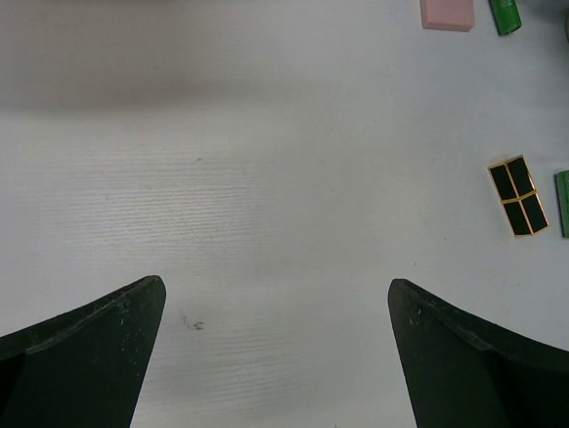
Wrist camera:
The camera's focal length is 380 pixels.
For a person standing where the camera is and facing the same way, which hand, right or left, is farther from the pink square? Left
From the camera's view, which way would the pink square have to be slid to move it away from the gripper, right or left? Right
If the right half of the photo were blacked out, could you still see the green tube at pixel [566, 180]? No
